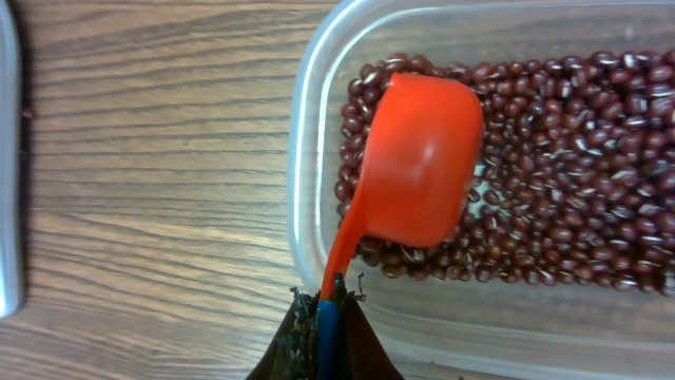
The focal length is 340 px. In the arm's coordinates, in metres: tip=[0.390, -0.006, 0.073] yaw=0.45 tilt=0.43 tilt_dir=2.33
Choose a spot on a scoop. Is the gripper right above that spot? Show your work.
Scoop: pixel (420, 157)
Going straight down, the gripper lands at: (355, 258)
Error right in the picture ~ 0.026 m
Error up in the picture ~ 0.044 m
Picture right, in the arm's axes = (cos(yaw), sin(yaw)) = (cos(0.45), sin(0.45)) = (0.900, 0.435)
Picture up, in the arm's axes = (-sin(yaw), cos(yaw)) = (-0.435, 0.900)
Move = error right * picture right + error up * picture up = 0.026 * (0.900, 0.435) + 0.044 * (-0.435, 0.900) = (0.004, 0.051) m
Target = tip + move = (0.390, -0.006) + (0.004, 0.051) = (0.394, 0.045) m
Distance to move = sqrt(0.004**2 + 0.051**2) = 0.051 m
Lined up (within 0.02 m)? 0.051 >= 0.02, so no
